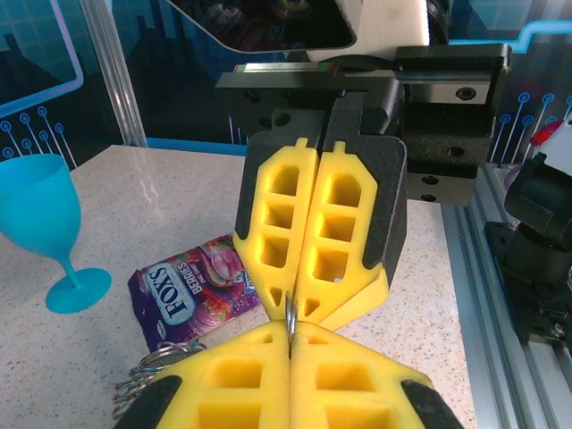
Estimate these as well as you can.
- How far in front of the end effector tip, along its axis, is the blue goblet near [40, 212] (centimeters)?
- 22.1cm
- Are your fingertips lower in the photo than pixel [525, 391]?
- no
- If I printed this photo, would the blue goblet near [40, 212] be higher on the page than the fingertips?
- yes
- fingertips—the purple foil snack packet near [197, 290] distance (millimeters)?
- 314mm
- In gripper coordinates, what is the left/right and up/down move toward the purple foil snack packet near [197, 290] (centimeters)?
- 10.4cm left / 17.8cm down
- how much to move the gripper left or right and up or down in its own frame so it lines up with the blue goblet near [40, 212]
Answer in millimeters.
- 239mm left / 75mm down
